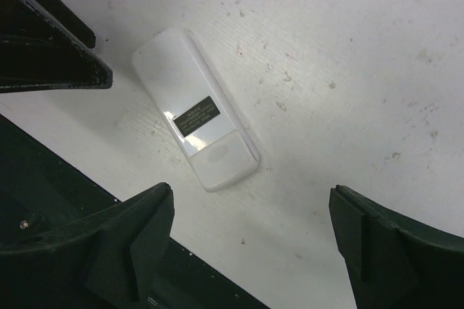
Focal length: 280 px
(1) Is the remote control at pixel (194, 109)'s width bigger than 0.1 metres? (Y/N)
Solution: N
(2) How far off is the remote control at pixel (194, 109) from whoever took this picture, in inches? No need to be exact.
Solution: About 9 inches.
